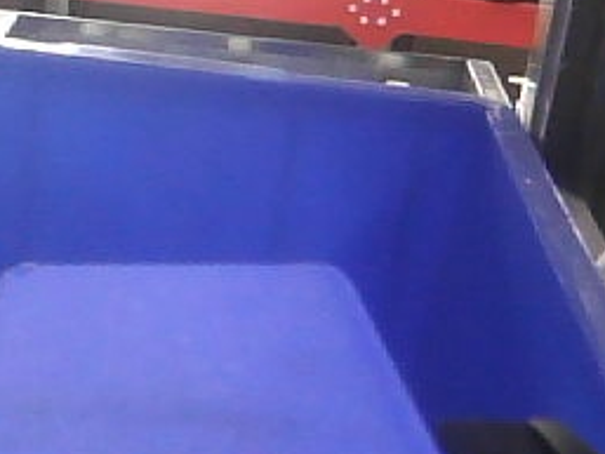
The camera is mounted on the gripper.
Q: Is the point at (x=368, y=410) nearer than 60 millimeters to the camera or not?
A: no
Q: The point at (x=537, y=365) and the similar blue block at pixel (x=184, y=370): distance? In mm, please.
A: 380 millimeters
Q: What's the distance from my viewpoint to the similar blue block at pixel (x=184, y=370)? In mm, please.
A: 99 millimeters
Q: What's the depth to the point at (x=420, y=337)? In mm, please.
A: 672 millimeters
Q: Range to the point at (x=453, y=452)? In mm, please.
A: 105 millimeters
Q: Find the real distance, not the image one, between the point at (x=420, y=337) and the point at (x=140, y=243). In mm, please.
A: 167 millimeters
